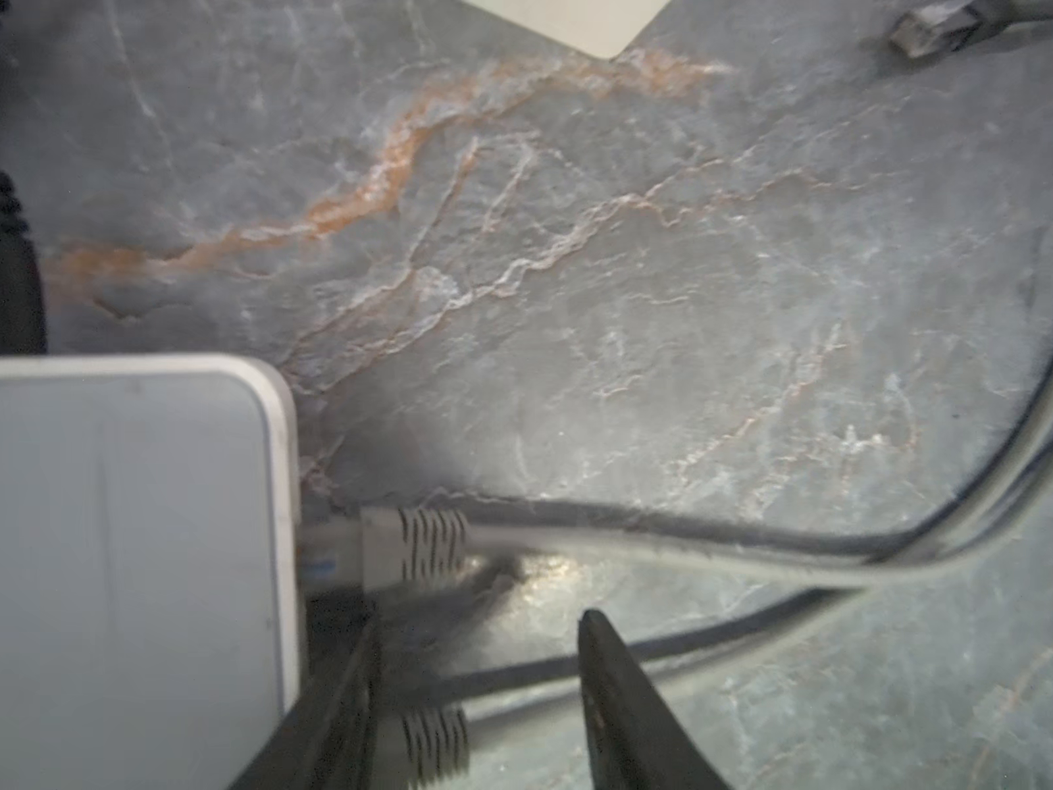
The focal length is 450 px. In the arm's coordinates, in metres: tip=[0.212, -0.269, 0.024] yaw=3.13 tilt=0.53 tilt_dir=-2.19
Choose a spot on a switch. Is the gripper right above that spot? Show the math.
Switch: at (55, 547)
Spot straight below the gripper: (447, 612)
Gap right in the image ≈ -0.066 m
Gap up in the image ≈ 0.030 m
Image right, in the arm's axes = (cos(yaw), sin(yaw)) = (cos(3.13), sin(3.13)) = (-1.000, 0.012)
Image up, in the arm's axes = (-sin(yaw), cos(yaw)) = (-0.012, -1.000)
Move = gap right · image right + gap up · image up = -0.066 · (-1.000, 0.012) + 0.030 · (-0.012, -1.000) = (0.066, -0.031) m
New position = tip + move = (0.212, -0.269) + (0.066, -0.031) = (0.278, -0.300) m
Length of the move = √(0.066² + (-0.031)²) = 0.073 m
Lined up (within 0.02 m)? 0.073 ≥ 0.02, so no
